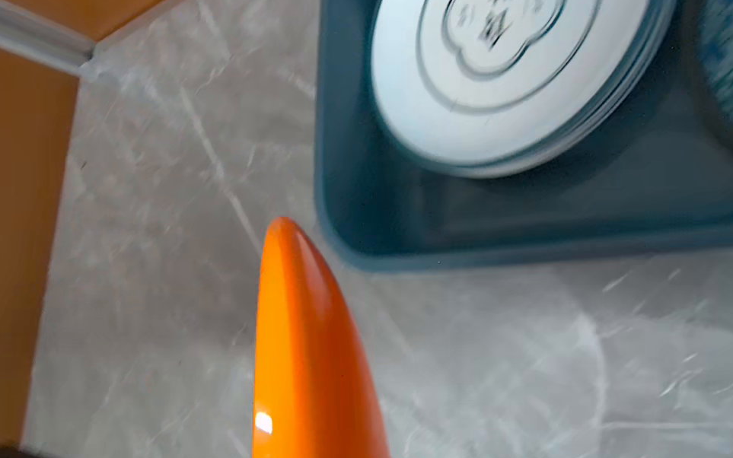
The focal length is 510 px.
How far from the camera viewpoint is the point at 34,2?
2.363 feet

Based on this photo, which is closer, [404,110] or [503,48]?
[503,48]

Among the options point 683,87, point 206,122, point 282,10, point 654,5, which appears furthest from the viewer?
point 206,122

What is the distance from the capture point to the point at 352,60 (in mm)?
334

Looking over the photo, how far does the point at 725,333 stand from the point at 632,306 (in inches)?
1.53

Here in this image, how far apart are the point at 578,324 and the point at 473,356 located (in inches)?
2.49

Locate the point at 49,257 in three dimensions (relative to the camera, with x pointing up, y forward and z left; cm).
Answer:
(-3.6, 73.7, 44.1)

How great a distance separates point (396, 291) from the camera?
343 mm

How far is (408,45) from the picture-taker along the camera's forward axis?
0.33 meters

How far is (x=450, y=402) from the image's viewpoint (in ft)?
1.00

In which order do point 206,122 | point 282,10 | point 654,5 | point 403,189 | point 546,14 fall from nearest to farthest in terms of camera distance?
point 654,5
point 546,14
point 403,189
point 282,10
point 206,122

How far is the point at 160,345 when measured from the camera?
0.52m

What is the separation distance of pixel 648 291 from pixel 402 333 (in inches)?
5.83

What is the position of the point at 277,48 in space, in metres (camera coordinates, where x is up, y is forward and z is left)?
(0.156, 0.472, 0.081)

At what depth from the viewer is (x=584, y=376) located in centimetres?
25.9

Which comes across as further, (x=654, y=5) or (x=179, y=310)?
(x=179, y=310)

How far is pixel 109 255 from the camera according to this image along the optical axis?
62.1cm

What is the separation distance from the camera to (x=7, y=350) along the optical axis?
70.9 cm

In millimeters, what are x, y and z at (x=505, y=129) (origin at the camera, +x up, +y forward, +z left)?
(50, 271, -75)

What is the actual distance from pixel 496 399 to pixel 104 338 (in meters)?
0.48

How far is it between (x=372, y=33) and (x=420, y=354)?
0.658 ft

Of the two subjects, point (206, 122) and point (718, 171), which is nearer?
point (718, 171)

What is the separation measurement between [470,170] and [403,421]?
0.15m
